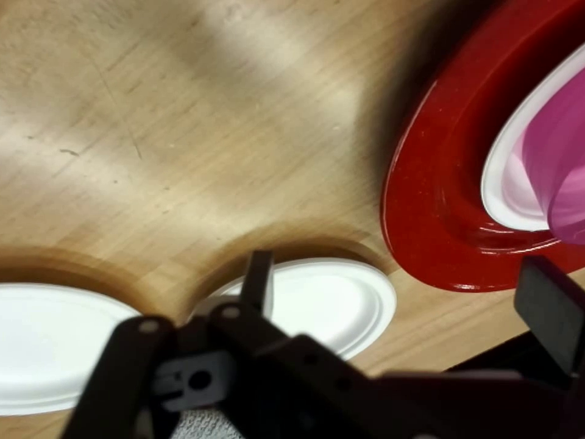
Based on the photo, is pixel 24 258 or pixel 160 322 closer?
pixel 160 322

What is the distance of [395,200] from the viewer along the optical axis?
227 mm

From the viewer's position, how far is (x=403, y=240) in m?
0.25

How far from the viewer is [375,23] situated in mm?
181

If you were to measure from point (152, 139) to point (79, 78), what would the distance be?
37 millimetres

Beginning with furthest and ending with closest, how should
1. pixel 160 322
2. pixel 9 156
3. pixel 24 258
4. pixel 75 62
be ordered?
pixel 24 258, pixel 9 156, pixel 75 62, pixel 160 322

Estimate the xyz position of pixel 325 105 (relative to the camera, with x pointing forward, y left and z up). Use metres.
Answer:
(0.204, -0.015, 0.052)

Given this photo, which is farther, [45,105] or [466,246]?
[466,246]

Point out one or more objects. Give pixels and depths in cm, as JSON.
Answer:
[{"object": "round red plate", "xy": [430, 201], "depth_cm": 24.5}, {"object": "small white plate", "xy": [492, 182], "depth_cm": 23.7}]

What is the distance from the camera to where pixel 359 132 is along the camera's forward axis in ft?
0.72

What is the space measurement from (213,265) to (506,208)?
0.581 feet

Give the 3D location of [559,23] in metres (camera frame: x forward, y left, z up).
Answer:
(0.186, -0.114, 0.084)

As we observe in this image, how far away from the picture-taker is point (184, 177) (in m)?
0.22

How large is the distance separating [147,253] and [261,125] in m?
0.10

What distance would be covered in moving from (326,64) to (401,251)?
119 millimetres

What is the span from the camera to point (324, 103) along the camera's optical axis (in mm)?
203

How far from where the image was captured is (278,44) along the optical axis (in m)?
0.18

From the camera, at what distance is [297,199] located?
24.4 cm
